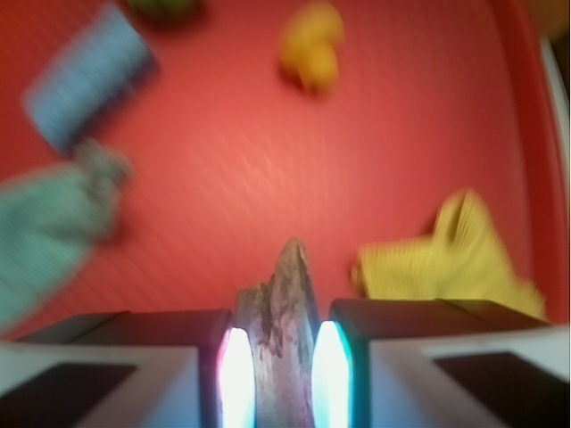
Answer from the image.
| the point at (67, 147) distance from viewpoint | 14.0 cm |
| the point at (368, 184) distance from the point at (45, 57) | 19.6 cm |
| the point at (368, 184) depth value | 16.0 cm |
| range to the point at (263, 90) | 16.1 cm |
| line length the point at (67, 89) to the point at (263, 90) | 9.8 cm |
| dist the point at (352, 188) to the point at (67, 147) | 14.8 cm |
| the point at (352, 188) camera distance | 16.0 cm |
